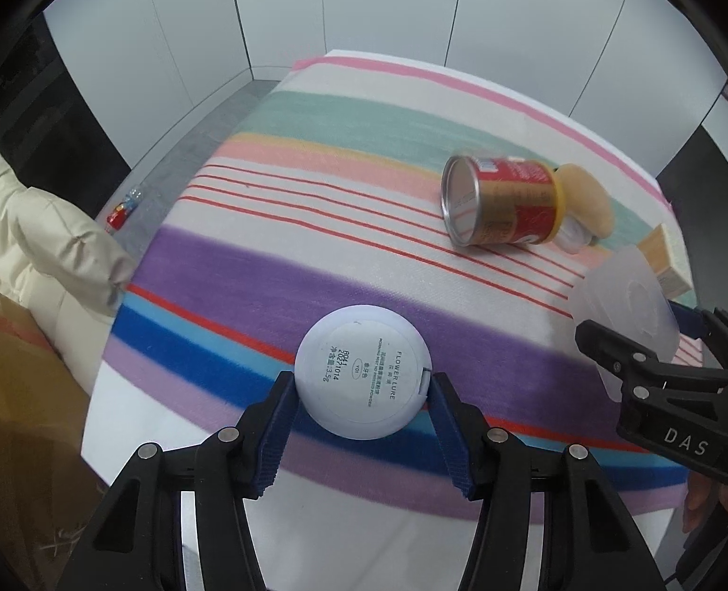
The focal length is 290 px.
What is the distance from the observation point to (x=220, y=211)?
17.8 centimetres

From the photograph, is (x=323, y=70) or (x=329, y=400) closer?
(x=329, y=400)

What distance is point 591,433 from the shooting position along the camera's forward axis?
107 mm

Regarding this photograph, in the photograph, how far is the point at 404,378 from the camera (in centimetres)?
10.7

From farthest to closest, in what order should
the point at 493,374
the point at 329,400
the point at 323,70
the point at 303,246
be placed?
the point at 323,70
the point at 303,246
the point at 493,374
the point at 329,400

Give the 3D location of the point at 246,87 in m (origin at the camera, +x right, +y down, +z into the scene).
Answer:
(-0.592, -1.068, 1.108)

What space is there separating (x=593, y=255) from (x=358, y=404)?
17.3 centimetres

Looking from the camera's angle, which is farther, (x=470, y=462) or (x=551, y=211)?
(x=551, y=211)

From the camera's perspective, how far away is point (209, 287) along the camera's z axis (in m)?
0.156

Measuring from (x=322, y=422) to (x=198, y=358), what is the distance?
0.281 ft

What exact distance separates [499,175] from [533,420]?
0.123 meters

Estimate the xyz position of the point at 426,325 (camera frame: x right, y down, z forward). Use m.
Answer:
(0.030, 0.015, 0.138)

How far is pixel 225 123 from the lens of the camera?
3.235 feet

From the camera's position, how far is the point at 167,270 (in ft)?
0.540

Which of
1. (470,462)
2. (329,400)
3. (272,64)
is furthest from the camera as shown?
(272,64)

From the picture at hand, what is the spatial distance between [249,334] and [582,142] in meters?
0.318

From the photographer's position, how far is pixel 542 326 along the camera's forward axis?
13.2 cm

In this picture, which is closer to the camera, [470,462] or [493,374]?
[470,462]

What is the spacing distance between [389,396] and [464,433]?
3.5cm

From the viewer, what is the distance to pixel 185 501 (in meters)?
0.109

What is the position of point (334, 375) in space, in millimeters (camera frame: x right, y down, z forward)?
(-11, 30, 107)

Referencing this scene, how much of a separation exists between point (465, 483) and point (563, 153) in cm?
25.0

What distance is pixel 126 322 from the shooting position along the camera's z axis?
6.02 inches
